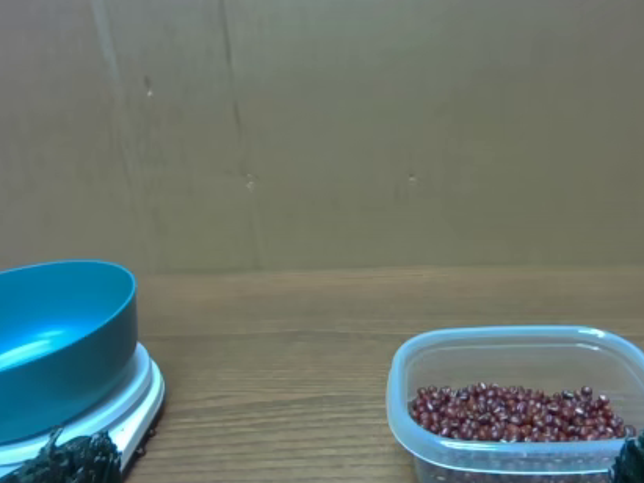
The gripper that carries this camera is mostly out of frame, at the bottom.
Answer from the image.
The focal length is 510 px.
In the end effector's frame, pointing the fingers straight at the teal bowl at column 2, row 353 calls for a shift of 29.2 cm to the left and 14.9 cm down.
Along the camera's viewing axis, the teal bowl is 40.0 cm out.
